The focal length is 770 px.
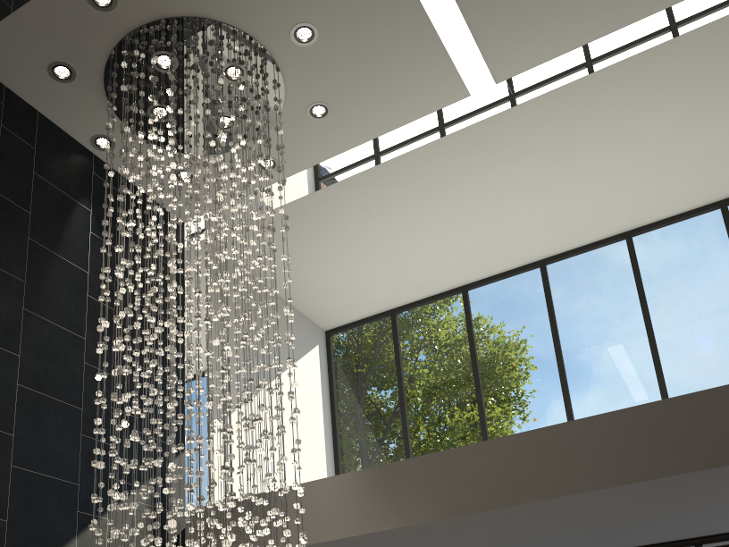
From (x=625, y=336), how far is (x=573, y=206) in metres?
1.34

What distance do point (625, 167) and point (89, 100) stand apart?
14.8ft

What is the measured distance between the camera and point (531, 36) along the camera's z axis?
5953 millimetres

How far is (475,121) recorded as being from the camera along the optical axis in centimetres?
661

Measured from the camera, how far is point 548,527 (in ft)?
18.6

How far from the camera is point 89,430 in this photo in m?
5.29

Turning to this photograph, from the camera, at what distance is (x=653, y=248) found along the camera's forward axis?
794 centimetres

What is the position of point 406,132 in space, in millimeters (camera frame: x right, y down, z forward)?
(328, -1093, 6637)

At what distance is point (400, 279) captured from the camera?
27.9 feet

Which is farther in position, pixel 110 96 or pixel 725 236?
pixel 725 236

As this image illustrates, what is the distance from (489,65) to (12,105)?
3453 millimetres

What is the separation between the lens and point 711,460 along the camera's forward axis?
461cm

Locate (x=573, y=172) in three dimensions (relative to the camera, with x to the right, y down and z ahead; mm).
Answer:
(1842, -853, 7261)

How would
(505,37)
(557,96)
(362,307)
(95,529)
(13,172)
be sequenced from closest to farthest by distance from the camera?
1. (95,529)
2. (13,172)
3. (505,37)
4. (557,96)
5. (362,307)

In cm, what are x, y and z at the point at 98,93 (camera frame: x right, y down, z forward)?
(-195, -128, 598)

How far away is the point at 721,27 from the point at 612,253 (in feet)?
8.33

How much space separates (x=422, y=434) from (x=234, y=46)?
431cm

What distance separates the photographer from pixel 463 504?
518 cm

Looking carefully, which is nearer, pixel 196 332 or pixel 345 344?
pixel 196 332

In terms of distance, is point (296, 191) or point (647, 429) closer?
point (647, 429)

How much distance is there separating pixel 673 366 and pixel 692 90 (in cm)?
237

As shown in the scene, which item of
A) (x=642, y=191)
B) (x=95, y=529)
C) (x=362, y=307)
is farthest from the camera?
(x=362, y=307)

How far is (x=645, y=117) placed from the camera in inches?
266
